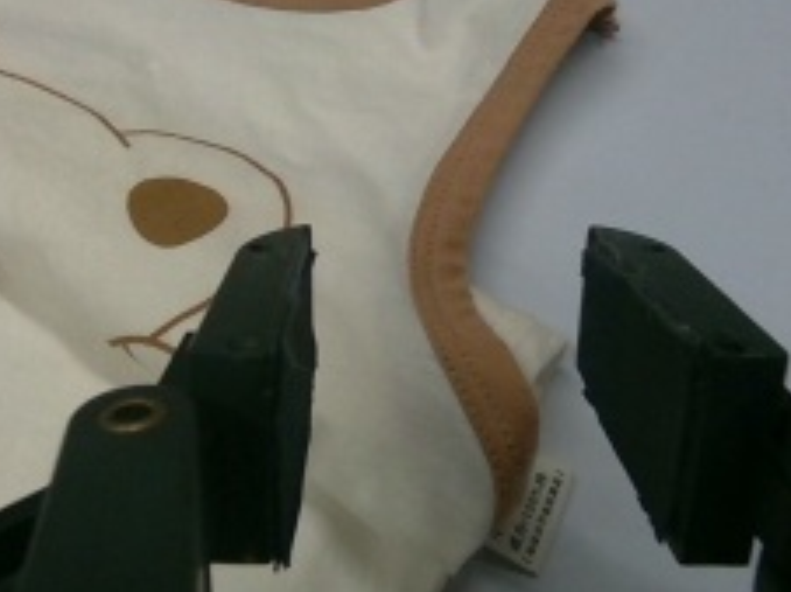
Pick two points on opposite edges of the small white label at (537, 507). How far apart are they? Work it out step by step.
Real span ~ 1.8 cm
Opposite edges: (511, 561), (558, 467)
Apparent span = sqrt((558 - 511)**2 + (561 - 467)**2) = 105 px
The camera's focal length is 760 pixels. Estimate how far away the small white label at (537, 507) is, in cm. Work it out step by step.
Distance from the camera = focal length * real span / apparent span = 760 * 1.8 / 105 = 13.0 cm
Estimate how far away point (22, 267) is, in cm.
15.8
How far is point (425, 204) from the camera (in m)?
0.160
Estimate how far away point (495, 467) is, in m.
0.130
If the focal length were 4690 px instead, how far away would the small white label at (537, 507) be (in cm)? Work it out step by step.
Distance from the camera = focal length * real span / apparent span = 4690 * 1.8 / 105 = 80.4 cm
